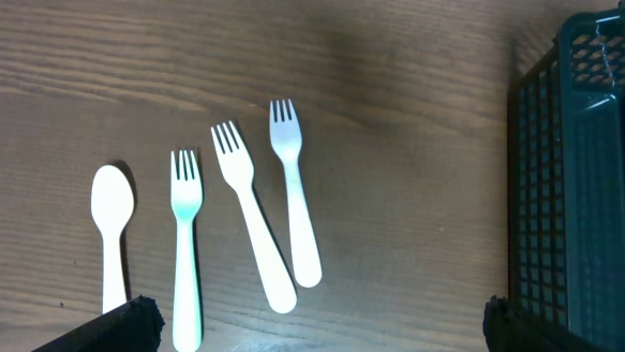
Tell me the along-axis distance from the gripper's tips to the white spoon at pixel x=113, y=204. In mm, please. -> 178
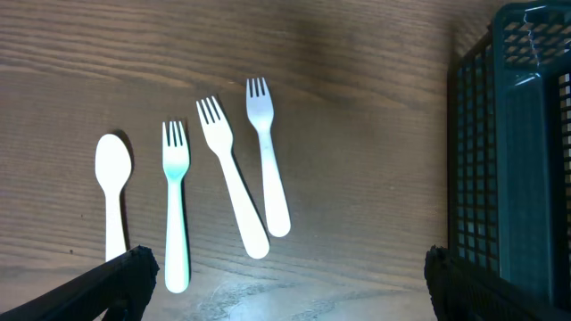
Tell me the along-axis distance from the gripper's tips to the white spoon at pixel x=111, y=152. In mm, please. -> 182
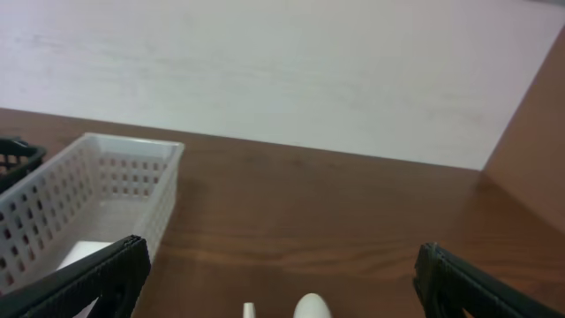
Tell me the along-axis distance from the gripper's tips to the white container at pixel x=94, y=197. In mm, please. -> 249
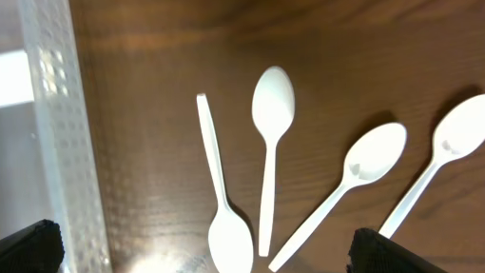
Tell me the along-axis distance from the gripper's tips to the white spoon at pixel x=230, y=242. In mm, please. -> 142
